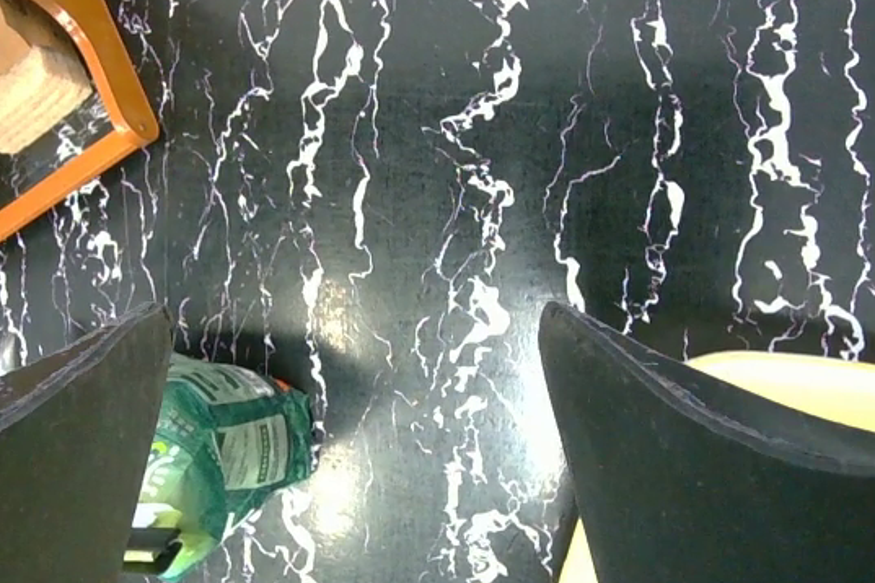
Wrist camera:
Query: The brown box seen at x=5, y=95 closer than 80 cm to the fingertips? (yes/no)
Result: Yes.
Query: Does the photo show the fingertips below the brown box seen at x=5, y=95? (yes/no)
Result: Yes.
